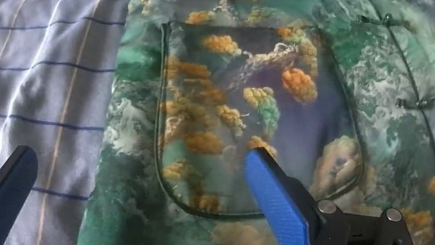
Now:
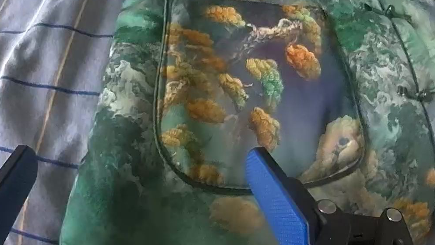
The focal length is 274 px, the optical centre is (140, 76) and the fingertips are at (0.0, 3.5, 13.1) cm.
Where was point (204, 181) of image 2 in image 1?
[204, 210]
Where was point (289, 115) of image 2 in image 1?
[286, 141]
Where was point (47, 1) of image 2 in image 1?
[49, 38]
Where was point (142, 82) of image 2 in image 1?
[143, 120]
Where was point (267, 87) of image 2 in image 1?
[264, 115]
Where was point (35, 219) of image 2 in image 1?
out of view
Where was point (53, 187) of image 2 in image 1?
[65, 218]
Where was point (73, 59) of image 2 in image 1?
[77, 96]
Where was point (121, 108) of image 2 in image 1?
[123, 145]
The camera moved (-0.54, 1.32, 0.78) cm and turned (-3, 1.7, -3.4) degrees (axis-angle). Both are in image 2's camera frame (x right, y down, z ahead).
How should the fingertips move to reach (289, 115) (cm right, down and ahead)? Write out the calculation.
Same point in image 1: (286, 141)
Lens distortion: significant, but it mostly cancels in the depth
With the camera's turn undone = (286, 141) rotated by (3, -1.7, 3.4) degrees = (271, 133)
Disparity in x = 271 - 289 = -18 px
Pixels from centre = 271 - 140 = 131 px
Depth = (focal length * move right - pixels from centre * move ahead) / disparity = (274 * (-0.54) - 131 * 0.78) / (-18) = (-147.96 - 102.18) / (-18) = -250.14 / (-18) = 13.9 cm
Right of the camera: about 8.6 cm
Down from the camera: about 2.3 cm
From the fingertips = (right, down, depth) - fingertips = (8.6, 2.3, 13.9) - (0.0, 3.5, 13.1) = (8.6, -1.2, 0.8) cm
Between the fingers? no
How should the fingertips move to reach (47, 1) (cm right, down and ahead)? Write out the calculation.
Same point in image 1: (49, 38)
Lens distortion: too large to triangulate
Depth by eye: about 22.6 cm
Right of the camera: about -8.2 cm
Down from the camera: about -6.6 cm
From the fingertips = (right, down, depth) - fingertips = (-8.2, -6.6, 22.6) - (0.0, 3.5, 13.1) = (-8.2, -10.1, 9.5) cm
Between the fingers? no
